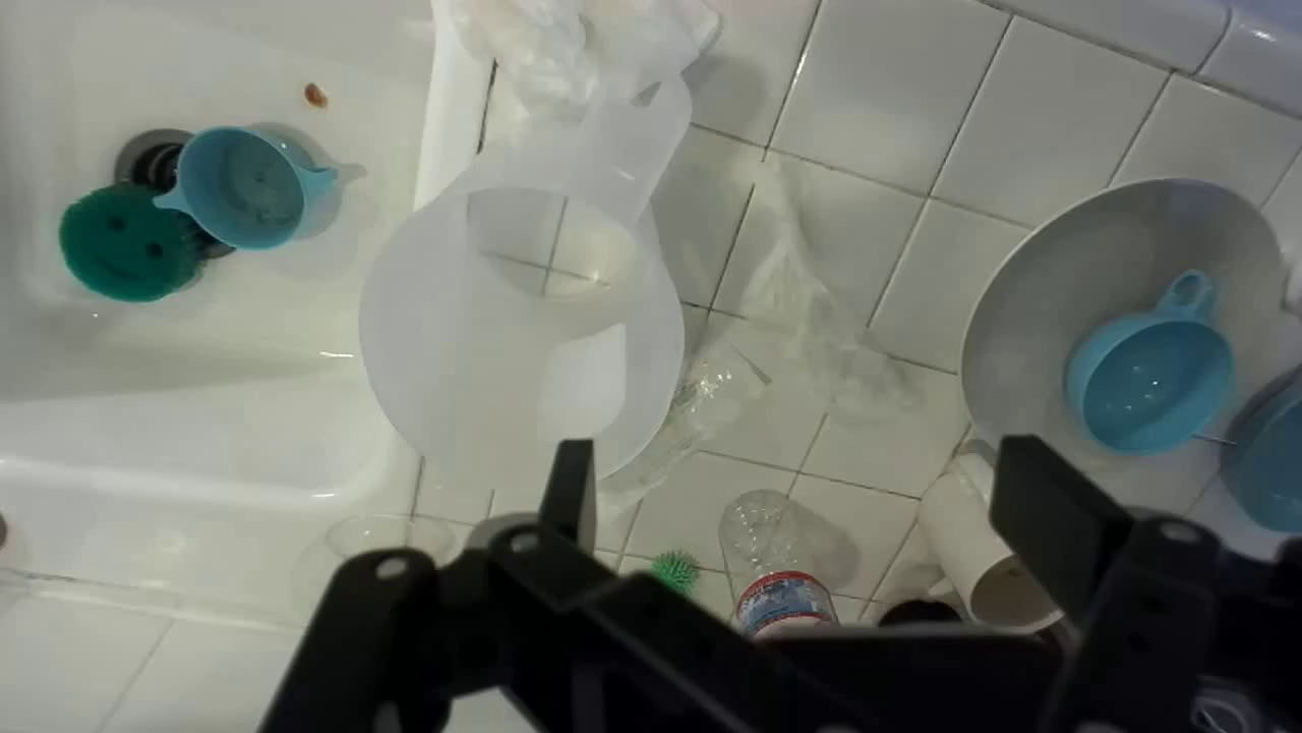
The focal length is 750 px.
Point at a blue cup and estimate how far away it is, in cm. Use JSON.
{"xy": [1149, 383], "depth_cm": 55.3}
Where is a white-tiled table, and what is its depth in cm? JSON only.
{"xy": [884, 92], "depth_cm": 48.0}
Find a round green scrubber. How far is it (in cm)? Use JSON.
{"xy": [126, 244], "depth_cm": 63.7}
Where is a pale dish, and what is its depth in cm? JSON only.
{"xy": [1027, 294], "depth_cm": 53.8}
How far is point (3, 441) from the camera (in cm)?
55.7
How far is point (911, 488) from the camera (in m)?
0.600
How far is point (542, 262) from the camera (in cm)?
52.2
